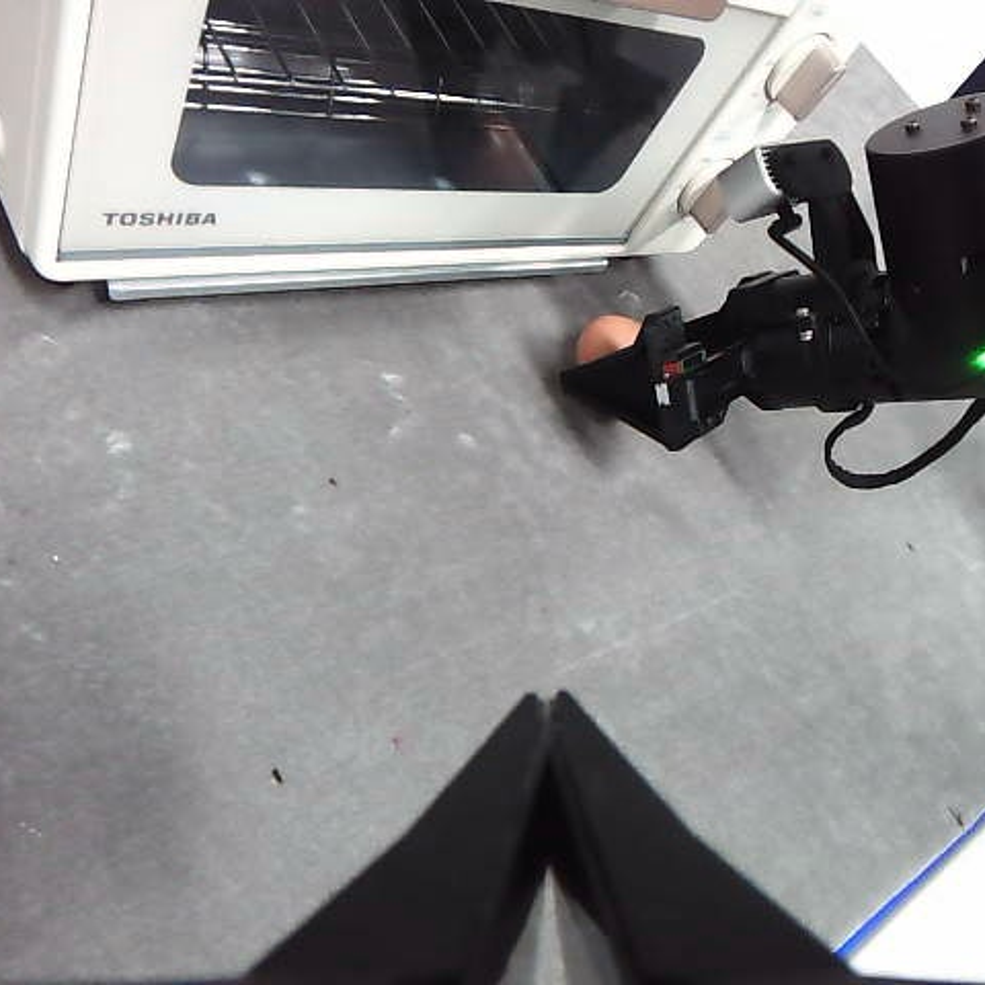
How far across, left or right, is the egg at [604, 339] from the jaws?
right: 27 millimetres
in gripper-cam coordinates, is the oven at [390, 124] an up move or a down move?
up
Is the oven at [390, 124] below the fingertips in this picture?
no
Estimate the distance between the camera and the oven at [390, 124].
366 millimetres
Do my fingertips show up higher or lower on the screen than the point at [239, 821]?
higher
